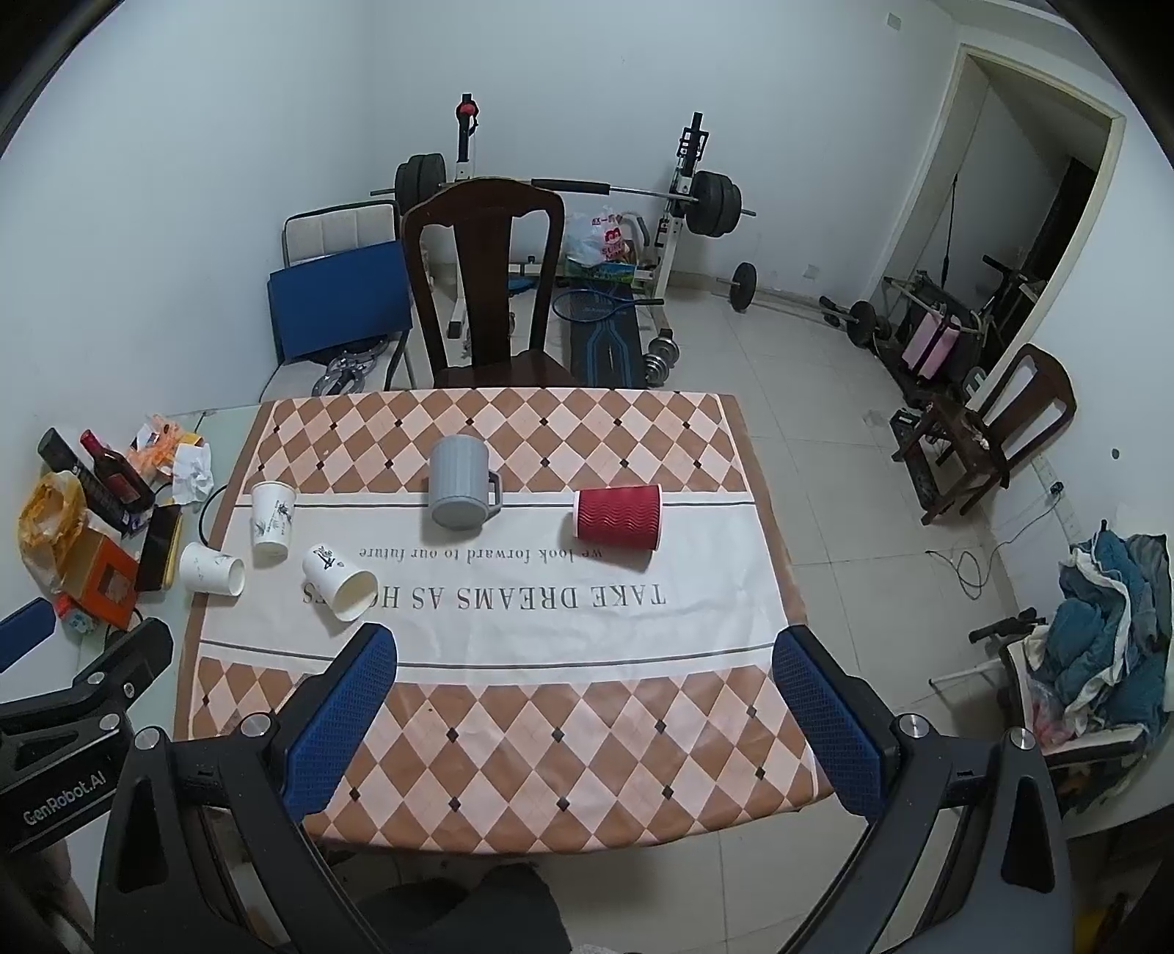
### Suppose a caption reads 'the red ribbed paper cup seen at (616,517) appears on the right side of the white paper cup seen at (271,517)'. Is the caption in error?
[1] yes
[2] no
[2] no

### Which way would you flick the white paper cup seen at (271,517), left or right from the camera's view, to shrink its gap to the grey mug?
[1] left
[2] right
[2] right

